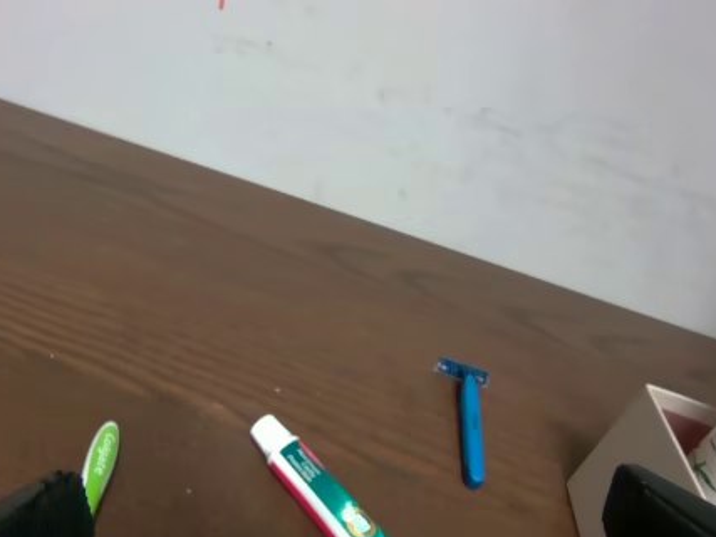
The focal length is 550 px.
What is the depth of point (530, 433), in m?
0.391
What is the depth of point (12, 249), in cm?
38.9
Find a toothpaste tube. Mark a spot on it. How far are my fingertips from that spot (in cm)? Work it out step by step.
Where the fingertips would meet: at (329, 496), depth ≈ 9.5 cm
Toothpaste tube: at (339, 521), depth ≈ 26.4 cm
Ahead = object depth - fingertip depth = 26.4 - 9.5 = 16.9 cm
Right of the fingertips ≈ 0.3 cm
Down from the fingertips ≈ 7.2 cm
Straight-line distance = sqrt(ahead^2 + right^2 + down^2) = sqrt(16.9^2 + 0.3^2 + 7.2^2) = 18.4 cm
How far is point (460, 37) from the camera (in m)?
0.512
